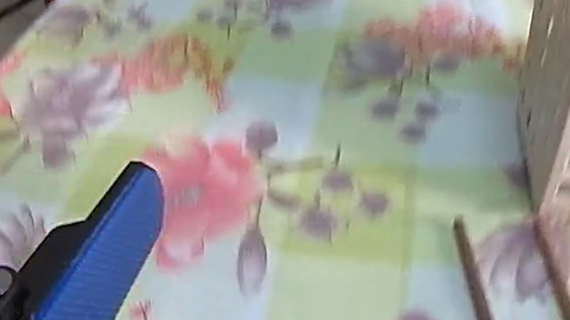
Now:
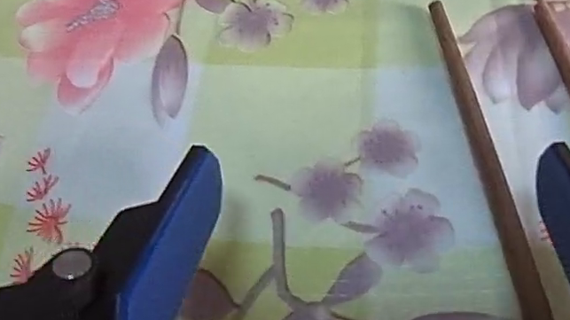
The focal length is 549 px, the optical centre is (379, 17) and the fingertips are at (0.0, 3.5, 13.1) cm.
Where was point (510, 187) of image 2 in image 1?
out of view
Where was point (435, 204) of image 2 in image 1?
out of view
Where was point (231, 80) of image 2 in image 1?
[301, 267]
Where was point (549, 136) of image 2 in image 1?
[537, 319]
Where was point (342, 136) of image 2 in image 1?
[385, 314]
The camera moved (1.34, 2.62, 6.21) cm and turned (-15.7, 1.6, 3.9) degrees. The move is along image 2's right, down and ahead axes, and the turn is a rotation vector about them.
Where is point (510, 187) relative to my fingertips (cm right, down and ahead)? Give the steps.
Match in image 1: out of view, so can't triangulate
Depth ≈ 14.4 cm
Right of the camera ≈ 3.6 cm
Down from the camera ≈ 4.7 cm
From the fingertips = (right, down, depth) - fingertips = (3.6, 4.7, 14.4) - (0.0, 3.5, 13.1) = (3.6, 1.2, 1.3) cm
Between the fingers? maybe
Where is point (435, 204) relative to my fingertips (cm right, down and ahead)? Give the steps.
Match in image 1: out of view, so can't triangulate
Depth ≈ 14.2 cm
Right of the camera ≈ 1.5 cm
Down from the camera ≈ 5.1 cm
From the fingertips = (right, down, depth) - fingertips = (1.5, 5.1, 14.2) - (0.0, 3.5, 13.1) = (1.5, 1.6, 1.1) cm
Between the fingers? no
